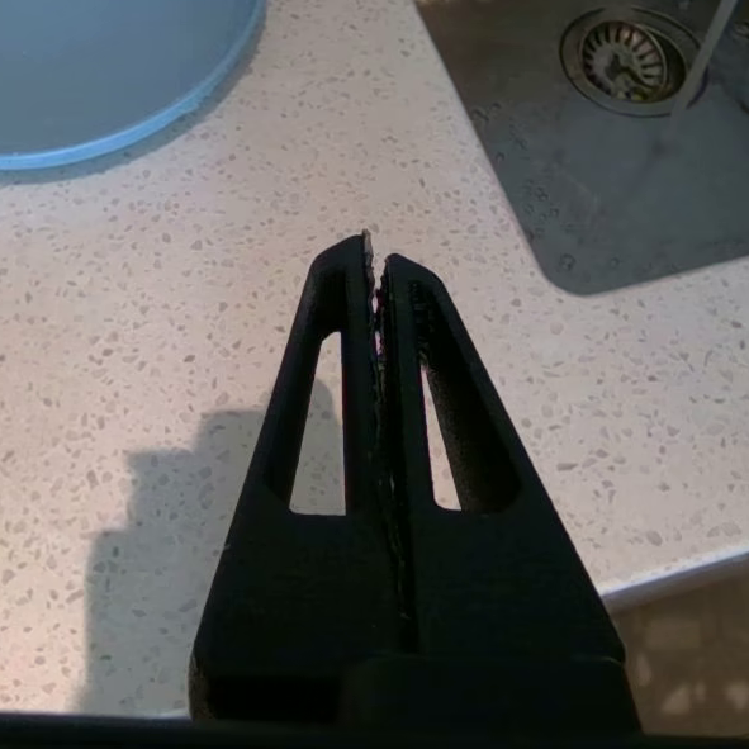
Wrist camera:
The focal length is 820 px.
In this picture, how far from the camera is the grey-blue plate at pixel (x=36, y=12)? Give it in cm. A rough figure will do.
About 37 centimetres.
Width across the drain strainer at pixel (x=626, y=47), please. Give it in cm. A rough figure will do.
About 10 centimetres.
Distance between the drain strainer at pixel (x=626, y=47) and the grey-blue plate at pixel (x=36, y=12) please
Give it in cm. A rough figure will do.
About 49 centimetres.
Estimate the distance from the camera to the drain strainer at pixel (x=626, y=47). Give it in cm. A rough figure will do.
About 65 centimetres.
